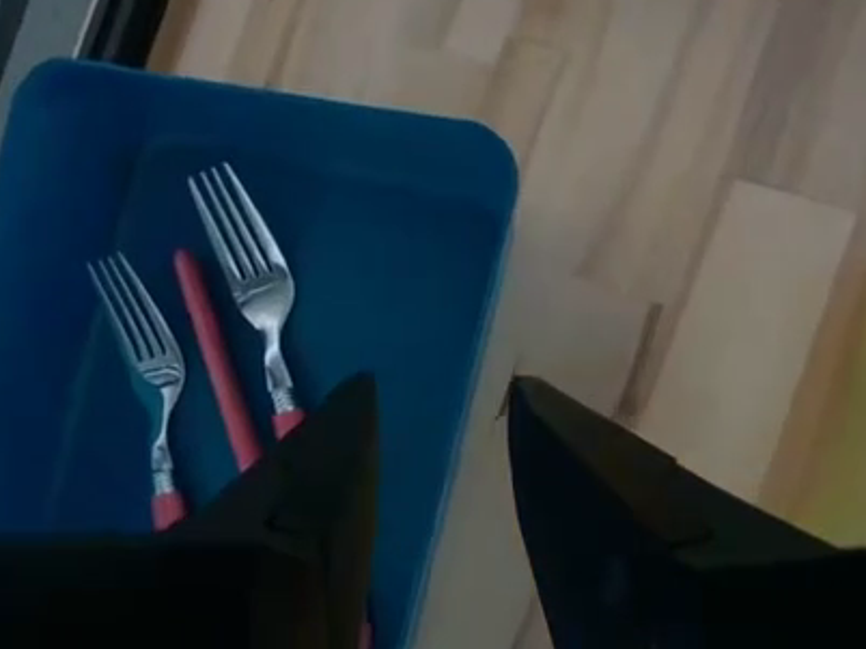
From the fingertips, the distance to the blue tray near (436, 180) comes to 16.3 cm.
